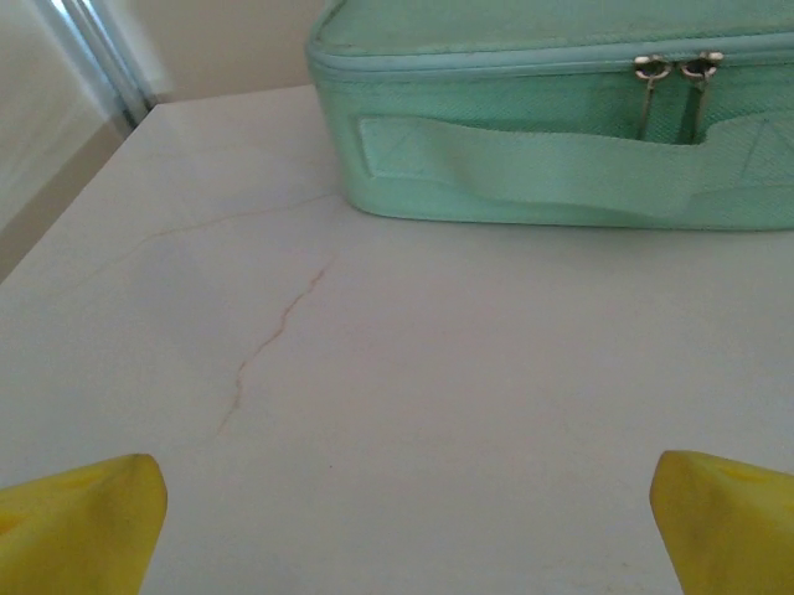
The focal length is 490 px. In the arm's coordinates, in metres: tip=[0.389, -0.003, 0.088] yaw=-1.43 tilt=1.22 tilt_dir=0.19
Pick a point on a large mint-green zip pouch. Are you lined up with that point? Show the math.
Large mint-green zip pouch: at (563, 112)
Spot straight below the gripper: (441, 581)
Error right in the picture ~ 0.063 m
Error up in the picture ~ 0.144 m
Picture right, in the arm's axes = (cos(yaw), sin(yaw)) = (cos(-1.43), sin(-1.43)) = (0.140, -0.990)
Picture up, in the arm's axes = (-sin(yaw), cos(yaw)) = (0.990, 0.140)
Move = error right * picture right + error up * picture up = 0.063 * (0.140, -0.990) + 0.144 * (0.990, 0.140) = (0.151, -0.042) m
Goal = tip + move = (0.389, -0.003) + (0.151, -0.042) = (0.540, -0.045) m
Distance to move = sqrt(0.151**2 + (-0.042)**2) = 0.157 m
Lined up (within 0.02 m)? 0.157 >= 0.02, so no
